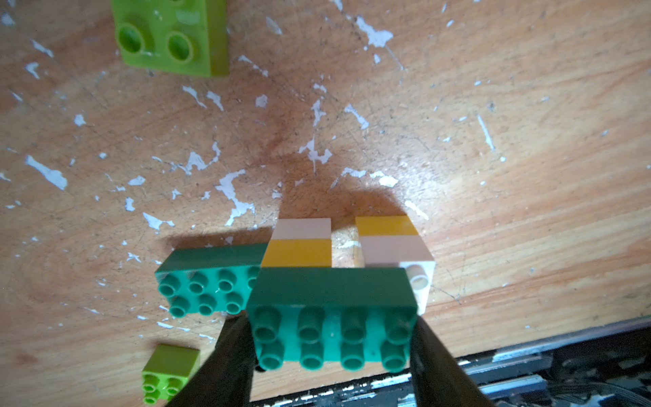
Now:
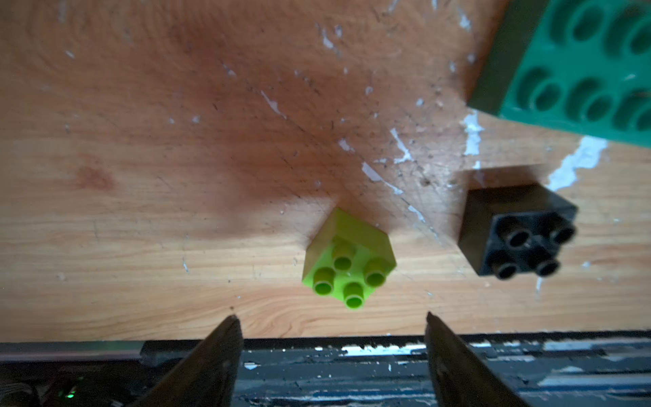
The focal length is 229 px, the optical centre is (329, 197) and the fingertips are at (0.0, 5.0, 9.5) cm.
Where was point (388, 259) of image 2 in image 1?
[178, 377]
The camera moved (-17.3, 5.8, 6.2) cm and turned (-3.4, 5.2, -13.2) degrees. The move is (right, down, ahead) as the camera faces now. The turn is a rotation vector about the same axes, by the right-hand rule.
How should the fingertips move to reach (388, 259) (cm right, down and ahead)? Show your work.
In image 1: (178, 377)
Lens distortion: small
Without the rotation = (178, 377) rotated by (3.4, -5.2, 13.2) degrees = (115, 326)
Disparity in x = 115 - 388 = -273 px
Pixels from centre = 115 - 329 = -214 px
Depth = (focal length * move right - pixels from centre * move ahead) / disparity = (229 * (-17.3) - (-214) * 6.2) / (-273) = (-3961.7 - (-1326.8)) / (-273) = -2634.9 / (-273) = 9.7 cm
Right of the camera ≈ 2.5 cm
Down from the camera ≈ 2.4 cm
From the fingertips = (right, down, depth) - fingertips = (2.5, 2.4, 9.7) - (0.0, 5.0, 9.5) = (2.5, -2.6, 0.2) cm
Would the fingertips close on that exact spot? no
